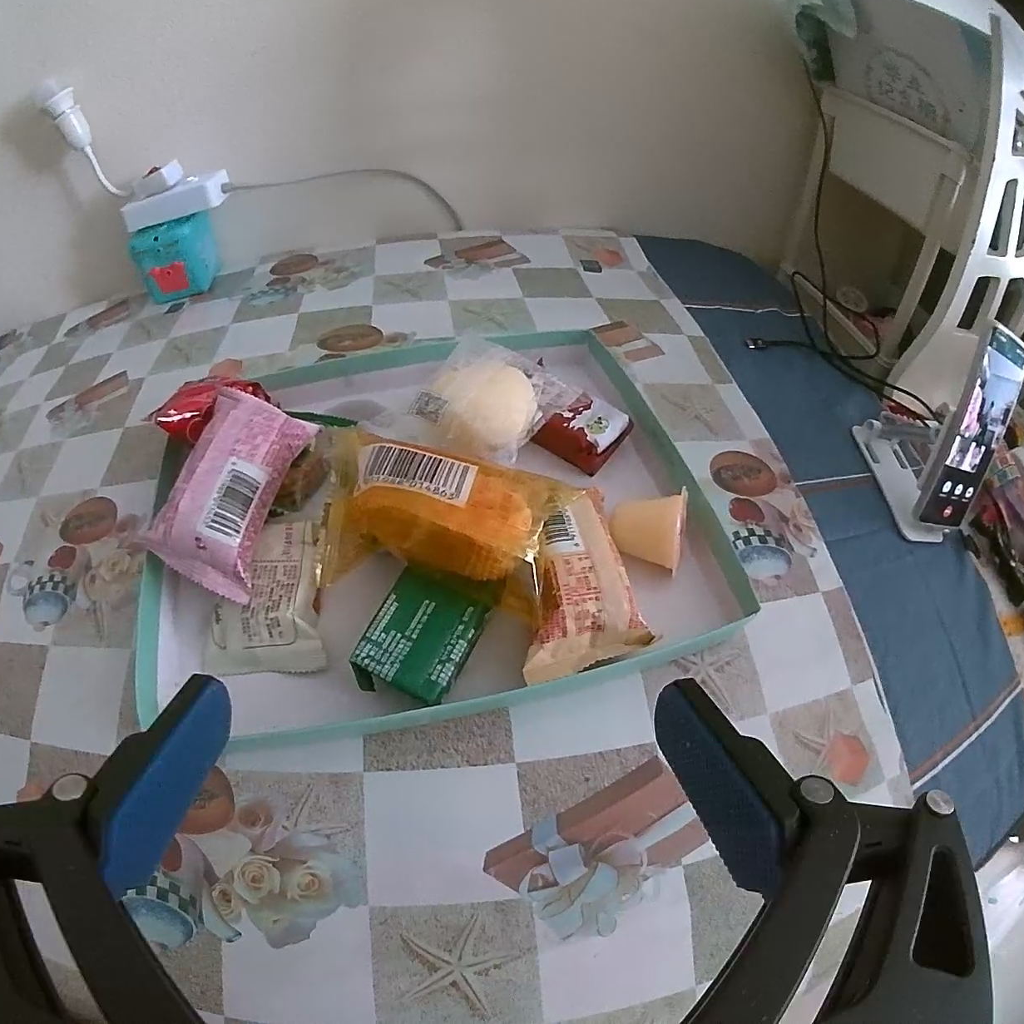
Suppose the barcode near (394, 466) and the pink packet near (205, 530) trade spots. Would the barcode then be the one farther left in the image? yes
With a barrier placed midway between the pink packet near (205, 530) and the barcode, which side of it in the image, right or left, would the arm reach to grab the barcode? right
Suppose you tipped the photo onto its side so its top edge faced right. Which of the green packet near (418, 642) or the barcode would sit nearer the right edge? the barcode
